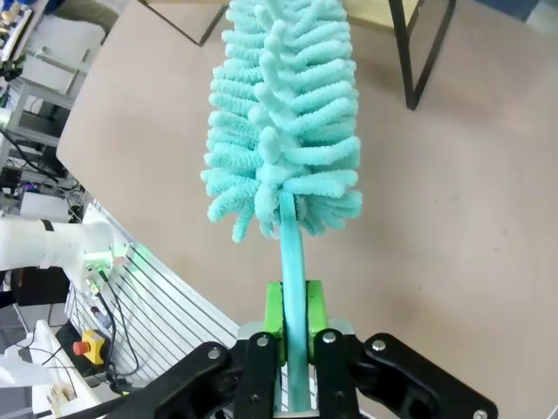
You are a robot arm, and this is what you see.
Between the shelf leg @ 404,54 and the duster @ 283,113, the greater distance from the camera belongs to the shelf leg.
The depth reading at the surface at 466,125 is 328mm.
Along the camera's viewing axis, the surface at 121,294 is 735mm out.
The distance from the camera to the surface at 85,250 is 678mm.
